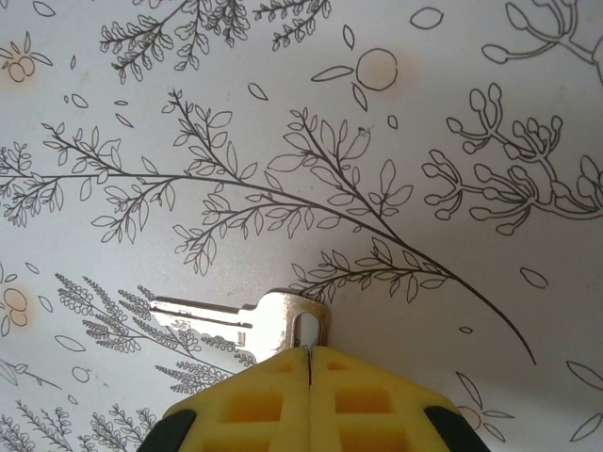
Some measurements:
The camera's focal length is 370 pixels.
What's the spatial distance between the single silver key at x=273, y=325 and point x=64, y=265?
About 2.7 in
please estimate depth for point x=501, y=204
About 3.2 in
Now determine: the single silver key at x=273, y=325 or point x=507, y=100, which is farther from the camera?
The single silver key at x=273, y=325
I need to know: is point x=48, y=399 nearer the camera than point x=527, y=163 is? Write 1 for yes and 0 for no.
0
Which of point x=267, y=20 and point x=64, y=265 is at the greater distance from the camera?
Point x=64, y=265
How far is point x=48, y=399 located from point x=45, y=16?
About 4.8 in
